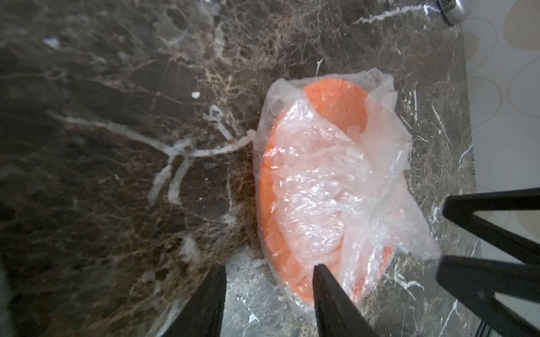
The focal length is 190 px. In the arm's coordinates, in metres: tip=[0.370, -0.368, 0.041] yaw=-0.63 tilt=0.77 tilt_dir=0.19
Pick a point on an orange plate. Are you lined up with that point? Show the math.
Orange plate: at (336, 97)
Going straight down, the gripper lands at: (246, 258)
Error right in the image ≈ 0.054 m
Error up in the image ≈ 0.097 m
Image right, in the arm's axes = (cos(yaw), sin(yaw)) = (cos(-0.63), sin(-0.63)) = (0.808, -0.589)
Image up, in the arm's axes = (-sin(yaw), cos(yaw)) = (0.589, 0.808)
Move = error right * image right + error up * image up = 0.054 * (0.808, -0.589) + 0.097 * (0.589, 0.808) = (0.101, 0.047) m
Target = tip + move = (0.370, -0.368) + (0.101, 0.047) = (0.471, -0.321) m
Distance to move = sqrt(0.101^2 + 0.047^2) = 0.111 m
Lined up (within 0.02 m)? 0.111 >= 0.02, so no
